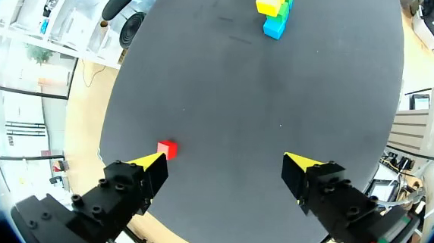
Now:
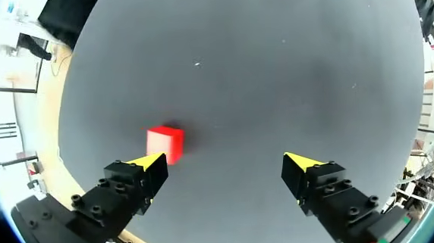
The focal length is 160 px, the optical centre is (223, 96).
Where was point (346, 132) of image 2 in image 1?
[272, 156]
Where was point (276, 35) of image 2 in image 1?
[225, 94]
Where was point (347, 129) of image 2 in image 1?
[273, 154]
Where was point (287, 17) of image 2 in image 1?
[233, 80]
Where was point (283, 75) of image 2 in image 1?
[226, 118]
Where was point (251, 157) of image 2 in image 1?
[209, 161]
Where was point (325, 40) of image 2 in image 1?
[259, 94]
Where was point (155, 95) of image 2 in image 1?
[163, 124]
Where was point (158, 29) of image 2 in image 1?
[164, 87]
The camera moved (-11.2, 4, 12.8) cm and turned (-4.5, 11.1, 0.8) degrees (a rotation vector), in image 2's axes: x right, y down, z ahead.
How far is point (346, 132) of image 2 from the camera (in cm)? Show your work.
Same point in image 1: (272, 156)
Lens distortion: too large to triangulate
Estimated depth ~ 14.6 cm
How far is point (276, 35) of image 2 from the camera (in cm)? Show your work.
Same point in image 1: (225, 94)
Lens distortion: too large to triangulate
Estimated depth ~ 16.0 cm
